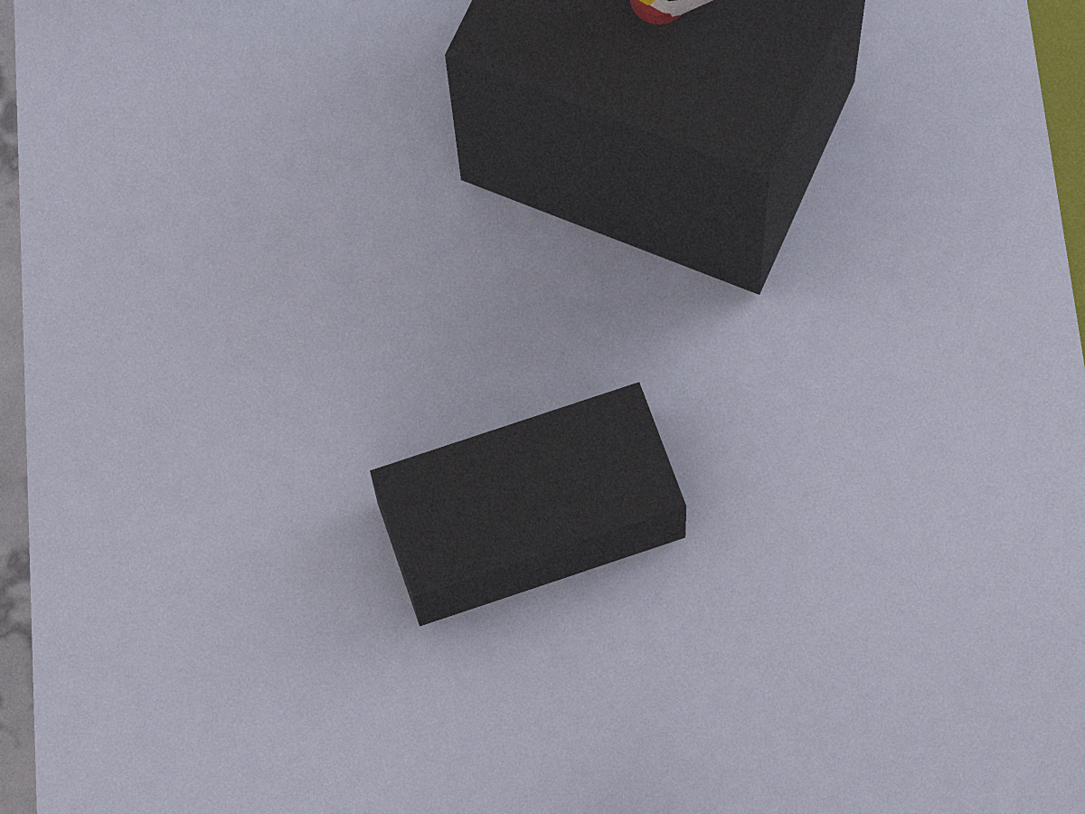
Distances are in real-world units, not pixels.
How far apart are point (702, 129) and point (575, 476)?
10.1 cm

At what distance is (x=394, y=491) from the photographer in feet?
2.851

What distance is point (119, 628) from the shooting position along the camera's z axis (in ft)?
2.905

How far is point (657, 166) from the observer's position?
0.863 meters

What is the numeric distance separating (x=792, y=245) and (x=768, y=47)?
85mm

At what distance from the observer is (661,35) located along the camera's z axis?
85.4 centimetres

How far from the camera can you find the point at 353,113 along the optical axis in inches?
37.01

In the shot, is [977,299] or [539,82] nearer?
[539,82]

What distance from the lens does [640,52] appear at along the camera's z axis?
852 mm

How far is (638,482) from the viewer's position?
34.17 inches

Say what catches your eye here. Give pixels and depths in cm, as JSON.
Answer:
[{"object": "block", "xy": [530, 503], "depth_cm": 86.7}]

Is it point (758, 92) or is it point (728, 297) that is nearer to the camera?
point (758, 92)

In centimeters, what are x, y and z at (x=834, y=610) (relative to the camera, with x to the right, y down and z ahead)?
(8.0, 5.6, 88.1)

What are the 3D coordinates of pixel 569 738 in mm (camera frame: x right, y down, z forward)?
(7, 90, 870)

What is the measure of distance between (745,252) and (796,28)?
0.228 feet

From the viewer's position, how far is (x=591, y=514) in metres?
0.865
